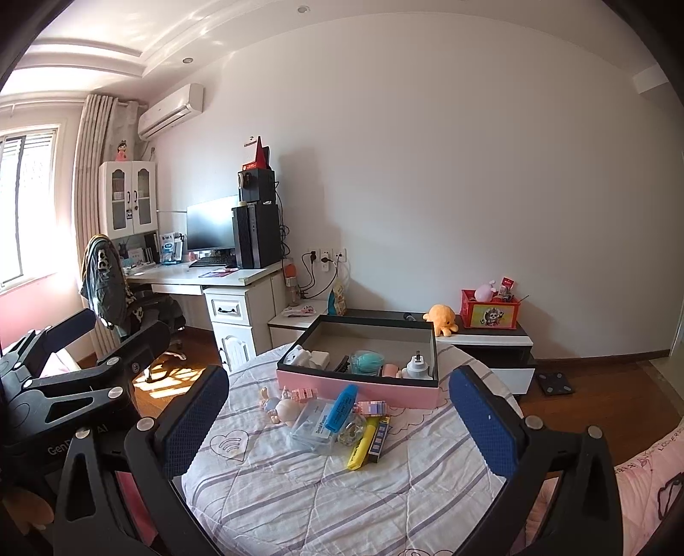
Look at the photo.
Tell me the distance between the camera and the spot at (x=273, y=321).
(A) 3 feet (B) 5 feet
B
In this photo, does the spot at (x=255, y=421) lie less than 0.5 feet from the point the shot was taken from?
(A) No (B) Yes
A
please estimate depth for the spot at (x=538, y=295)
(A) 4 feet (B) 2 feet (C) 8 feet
A
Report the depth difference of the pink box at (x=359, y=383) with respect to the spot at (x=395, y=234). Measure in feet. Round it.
-4 feet.
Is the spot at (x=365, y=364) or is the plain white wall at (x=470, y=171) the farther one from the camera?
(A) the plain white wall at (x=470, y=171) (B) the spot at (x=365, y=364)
A
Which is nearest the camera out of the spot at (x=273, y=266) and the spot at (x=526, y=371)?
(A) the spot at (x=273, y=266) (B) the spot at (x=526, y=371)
B
